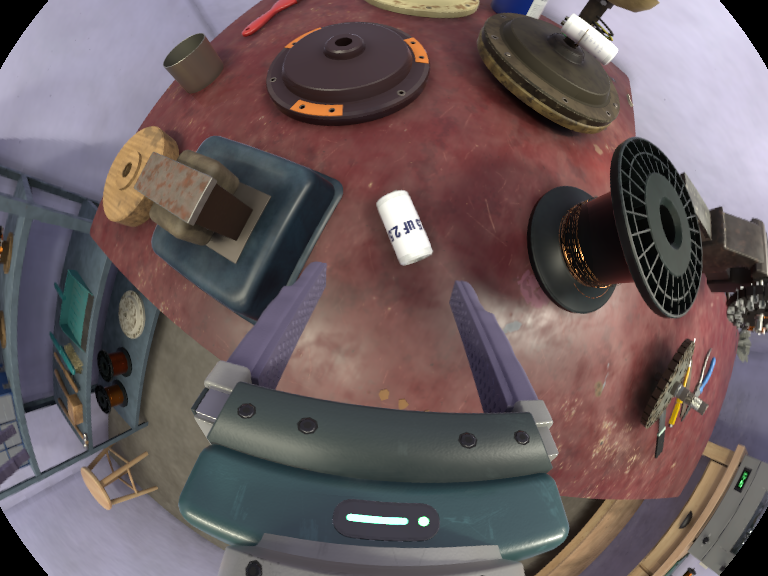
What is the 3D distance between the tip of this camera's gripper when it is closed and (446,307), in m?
0.116

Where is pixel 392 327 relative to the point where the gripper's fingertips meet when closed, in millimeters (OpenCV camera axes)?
(5, 42, 95)

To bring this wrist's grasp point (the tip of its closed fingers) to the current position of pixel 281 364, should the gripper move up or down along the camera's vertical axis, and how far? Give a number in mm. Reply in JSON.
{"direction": "down", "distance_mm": 33}

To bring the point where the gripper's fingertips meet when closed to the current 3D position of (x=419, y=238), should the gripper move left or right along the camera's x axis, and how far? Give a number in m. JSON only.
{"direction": "right", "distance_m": 0.028}

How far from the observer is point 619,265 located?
170mm

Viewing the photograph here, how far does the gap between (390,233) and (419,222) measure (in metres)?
0.029

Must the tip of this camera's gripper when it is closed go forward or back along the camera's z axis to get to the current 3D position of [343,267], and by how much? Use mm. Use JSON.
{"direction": "forward", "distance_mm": 97}

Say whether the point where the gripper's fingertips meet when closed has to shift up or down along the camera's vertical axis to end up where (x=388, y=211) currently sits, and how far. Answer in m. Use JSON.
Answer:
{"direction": "up", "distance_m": 0.067}

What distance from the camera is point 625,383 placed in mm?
263

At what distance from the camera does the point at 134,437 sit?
0.966 metres

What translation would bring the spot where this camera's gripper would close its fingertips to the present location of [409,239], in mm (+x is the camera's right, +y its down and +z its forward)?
(19, -40, 65)

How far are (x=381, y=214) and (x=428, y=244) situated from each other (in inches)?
2.08

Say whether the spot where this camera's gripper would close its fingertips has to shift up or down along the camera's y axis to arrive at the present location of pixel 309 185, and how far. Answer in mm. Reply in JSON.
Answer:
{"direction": "up", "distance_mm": 88}

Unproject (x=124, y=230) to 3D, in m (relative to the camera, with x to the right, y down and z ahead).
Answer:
(-0.398, -0.088, 0.264)

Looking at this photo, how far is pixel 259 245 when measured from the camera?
21.3cm

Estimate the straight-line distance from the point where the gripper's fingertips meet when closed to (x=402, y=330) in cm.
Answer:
10.6

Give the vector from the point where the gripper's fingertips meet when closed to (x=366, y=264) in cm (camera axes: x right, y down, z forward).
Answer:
(-2.1, -2.0, 9.7)

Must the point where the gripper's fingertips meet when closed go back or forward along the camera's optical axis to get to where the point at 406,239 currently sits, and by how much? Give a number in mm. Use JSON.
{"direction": "forward", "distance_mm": 66}

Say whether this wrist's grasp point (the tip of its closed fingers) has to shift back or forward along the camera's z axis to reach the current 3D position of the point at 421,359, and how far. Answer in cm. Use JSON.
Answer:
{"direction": "forward", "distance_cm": 9.4}

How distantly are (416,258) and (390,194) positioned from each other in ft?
0.210
